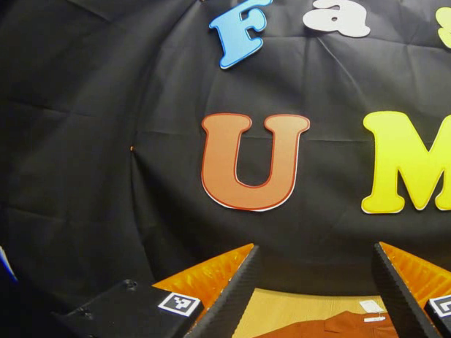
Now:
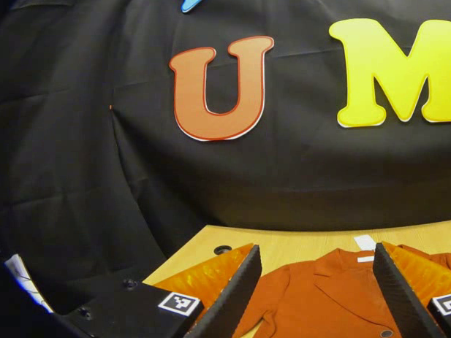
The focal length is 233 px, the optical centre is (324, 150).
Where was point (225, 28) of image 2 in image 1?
[263, 97]
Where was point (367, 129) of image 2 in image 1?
[386, 216]
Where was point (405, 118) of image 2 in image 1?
[420, 207]
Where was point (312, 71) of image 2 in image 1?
[342, 157]
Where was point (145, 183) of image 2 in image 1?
[155, 231]
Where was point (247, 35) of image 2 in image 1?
[285, 111]
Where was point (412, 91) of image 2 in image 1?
[429, 183]
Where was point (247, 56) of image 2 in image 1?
[283, 134]
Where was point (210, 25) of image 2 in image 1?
[247, 90]
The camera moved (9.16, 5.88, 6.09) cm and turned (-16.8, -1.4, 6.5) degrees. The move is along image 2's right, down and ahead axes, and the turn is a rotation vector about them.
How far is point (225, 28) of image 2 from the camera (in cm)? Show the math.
Same point in image 1: (263, 97)
Lens distortion: too large to triangulate
Depth ≈ 57.2 cm
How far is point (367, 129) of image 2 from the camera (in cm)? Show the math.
Same point in image 1: (386, 216)
Lens distortion: too large to triangulate
Depth ≈ 57.8 cm
